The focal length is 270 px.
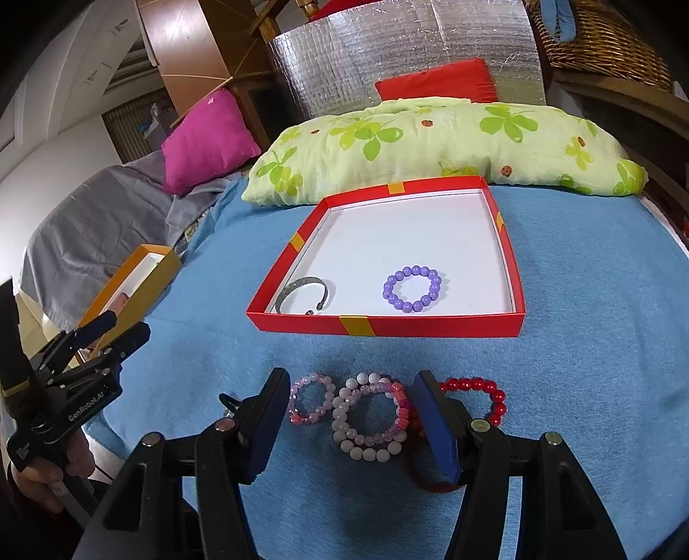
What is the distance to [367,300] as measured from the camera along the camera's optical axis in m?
0.263

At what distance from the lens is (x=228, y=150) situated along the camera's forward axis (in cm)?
69.3

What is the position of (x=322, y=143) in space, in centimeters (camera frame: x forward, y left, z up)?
(43.0, 4.9, 30.2)

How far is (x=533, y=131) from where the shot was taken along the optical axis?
270 millimetres

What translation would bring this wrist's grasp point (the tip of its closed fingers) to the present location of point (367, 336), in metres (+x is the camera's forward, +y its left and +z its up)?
(0.106, -0.015, 0.007)

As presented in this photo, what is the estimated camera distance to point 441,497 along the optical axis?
0.425 ft

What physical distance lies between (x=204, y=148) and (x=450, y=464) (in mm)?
981

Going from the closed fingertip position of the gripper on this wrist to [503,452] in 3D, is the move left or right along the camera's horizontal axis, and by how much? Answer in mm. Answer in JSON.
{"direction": "right", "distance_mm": 44}

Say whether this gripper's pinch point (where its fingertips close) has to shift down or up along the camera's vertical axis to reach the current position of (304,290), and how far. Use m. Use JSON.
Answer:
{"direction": "up", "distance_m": 0.052}

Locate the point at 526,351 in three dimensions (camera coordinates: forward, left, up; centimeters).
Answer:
(17.3, -14.0, -3.7)

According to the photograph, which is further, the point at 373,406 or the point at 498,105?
the point at 498,105

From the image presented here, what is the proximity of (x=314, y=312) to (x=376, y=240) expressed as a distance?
12.6 cm

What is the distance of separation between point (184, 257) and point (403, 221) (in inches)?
21.49

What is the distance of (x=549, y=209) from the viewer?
0.278m

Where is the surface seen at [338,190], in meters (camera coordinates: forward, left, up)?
(0.435, 0.018, 0.200)

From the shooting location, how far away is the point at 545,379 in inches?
5.97

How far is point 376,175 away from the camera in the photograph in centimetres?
41.0

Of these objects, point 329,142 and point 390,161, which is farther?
point 329,142

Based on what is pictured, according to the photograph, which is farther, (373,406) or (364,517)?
(373,406)

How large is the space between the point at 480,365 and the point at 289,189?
0.450 m

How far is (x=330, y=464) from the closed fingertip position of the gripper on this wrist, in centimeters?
9.2

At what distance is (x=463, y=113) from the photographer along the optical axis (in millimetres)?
318

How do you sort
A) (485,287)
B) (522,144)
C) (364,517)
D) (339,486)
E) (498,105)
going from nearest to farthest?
(364,517) → (339,486) → (485,287) → (522,144) → (498,105)

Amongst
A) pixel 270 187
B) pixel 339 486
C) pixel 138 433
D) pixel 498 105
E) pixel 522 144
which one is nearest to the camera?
pixel 339 486

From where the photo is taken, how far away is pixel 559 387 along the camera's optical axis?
0.468 ft

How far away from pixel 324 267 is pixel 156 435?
0.280 meters

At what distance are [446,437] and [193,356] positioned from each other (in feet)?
1.069
